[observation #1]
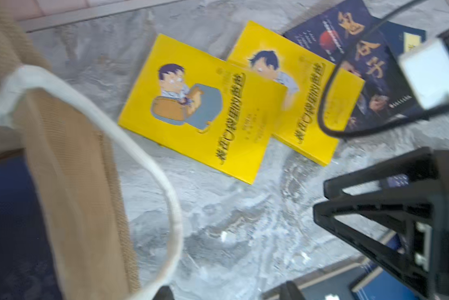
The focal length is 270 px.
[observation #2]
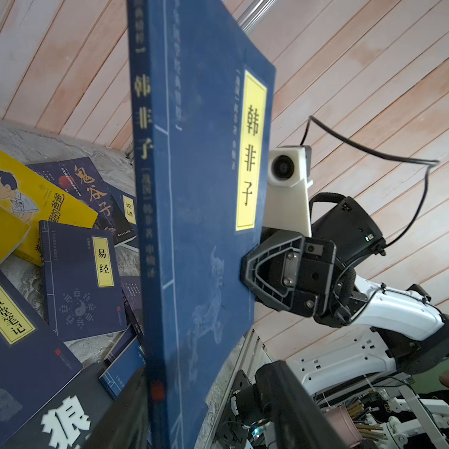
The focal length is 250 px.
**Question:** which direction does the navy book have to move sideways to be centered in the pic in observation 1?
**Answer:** right

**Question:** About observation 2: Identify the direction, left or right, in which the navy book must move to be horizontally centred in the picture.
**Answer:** right

